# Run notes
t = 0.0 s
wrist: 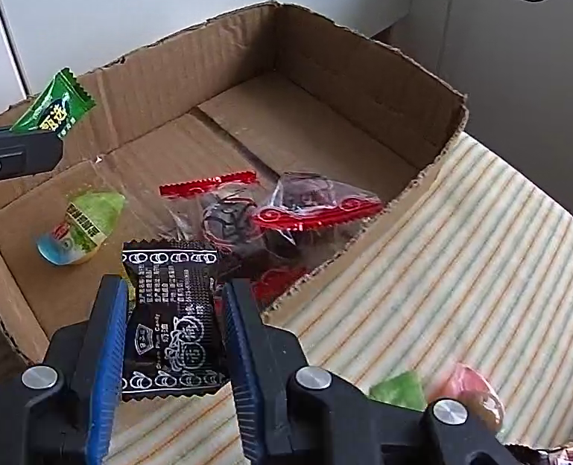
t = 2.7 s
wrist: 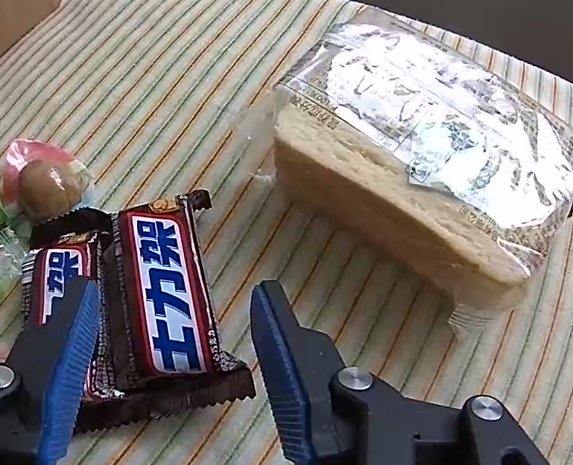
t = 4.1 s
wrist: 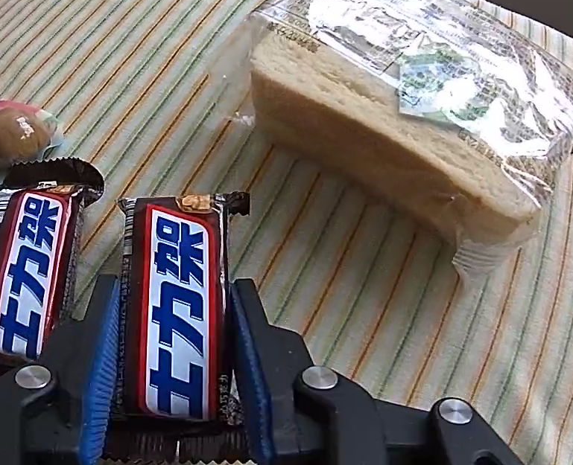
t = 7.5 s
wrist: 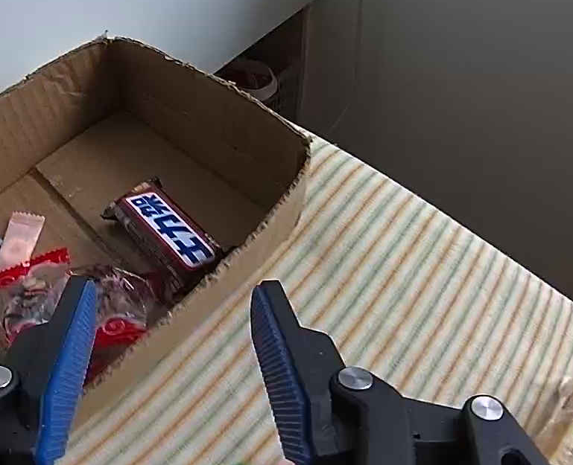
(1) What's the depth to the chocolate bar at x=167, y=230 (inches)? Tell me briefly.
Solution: It's about 8.8 inches away.
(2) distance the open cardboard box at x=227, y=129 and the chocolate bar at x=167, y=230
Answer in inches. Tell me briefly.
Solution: They're about 2.7 inches apart.
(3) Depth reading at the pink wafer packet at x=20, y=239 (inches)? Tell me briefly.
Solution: Around 9.1 inches.
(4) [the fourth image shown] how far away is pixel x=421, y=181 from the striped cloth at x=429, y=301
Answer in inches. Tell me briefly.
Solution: Somewhere around 22.1 inches.
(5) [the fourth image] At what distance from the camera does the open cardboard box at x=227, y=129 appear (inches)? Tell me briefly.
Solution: Depth: 9.9 inches.
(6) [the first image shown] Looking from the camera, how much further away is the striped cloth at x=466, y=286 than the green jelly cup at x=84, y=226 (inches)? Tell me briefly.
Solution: Roughly 1.5 inches farther from the camera.
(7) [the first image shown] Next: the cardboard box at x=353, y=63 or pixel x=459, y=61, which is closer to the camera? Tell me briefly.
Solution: The cardboard box at x=353, y=63 is closer.
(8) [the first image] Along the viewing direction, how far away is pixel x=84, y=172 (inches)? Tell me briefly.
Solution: 10.4 inches or so.
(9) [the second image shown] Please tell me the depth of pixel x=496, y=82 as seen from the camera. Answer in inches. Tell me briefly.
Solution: Looks like 6.3 inches.
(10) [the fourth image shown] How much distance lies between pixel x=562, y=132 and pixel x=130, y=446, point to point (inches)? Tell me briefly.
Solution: roughly 24.1 inches
